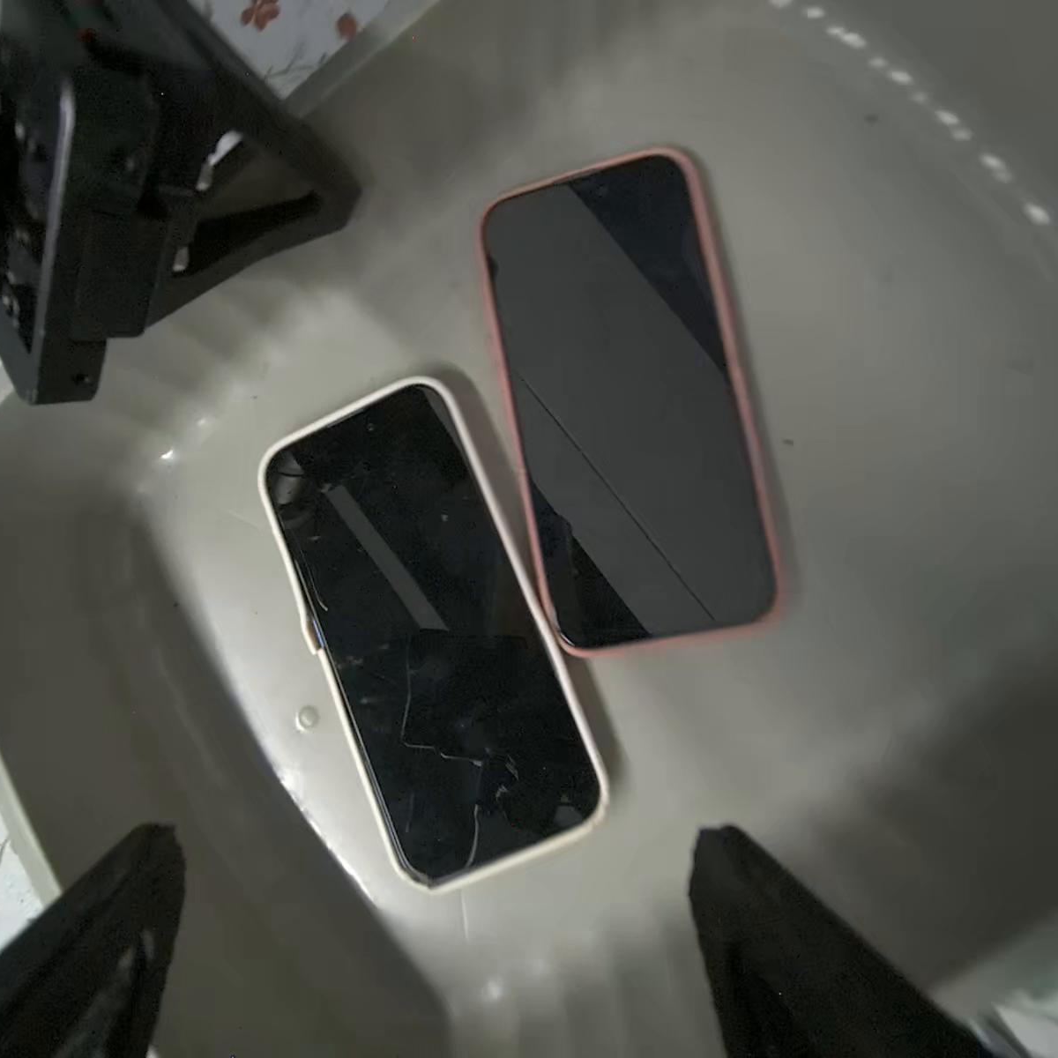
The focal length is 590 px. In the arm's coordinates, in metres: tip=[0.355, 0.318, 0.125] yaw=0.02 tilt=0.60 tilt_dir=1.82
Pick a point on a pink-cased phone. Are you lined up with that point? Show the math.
Pink-cased phone: pixel (654, 152)
Where the gripper would land, going straight down: (494, 724)
Error right in the image ≈ 0.056 m
Error up in the image ≈ 0.176 m
Image right, in the arm's axes = (cos(yaw), sin(yaw)) = (cos(0.02), sin(0.02)) = (1.000, 0.020)
Image up, in the arm's axes = (-sin(yaw), cos(yaw)) = (-0.020, 1.000)
Move = error right · image right + error up · image up = 0.056 · (1.000, 0.020) + 0.176 · (-0.020, 1.000) = (0.052, 0.177) m
New position = tip + move = (0.355, 0.318) + (0.052, 0.177) = (0.407, 0.495) m
Length of the move = √(0.052² + 0.177²) = 0.184 m
Lined up (within 0.02 m)? 0.184 ≥ 0.02, so no
